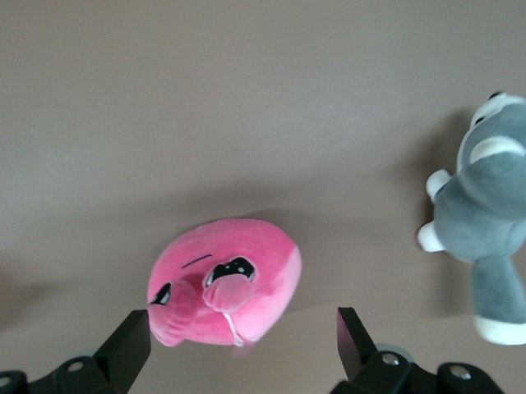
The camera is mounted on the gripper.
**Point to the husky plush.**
<490, 222>

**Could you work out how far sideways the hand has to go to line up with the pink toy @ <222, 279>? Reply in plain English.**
Maybe 2.5 centimeters to the left.

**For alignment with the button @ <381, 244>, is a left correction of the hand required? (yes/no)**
I'd need a view that shows the button, and this one doesn't.

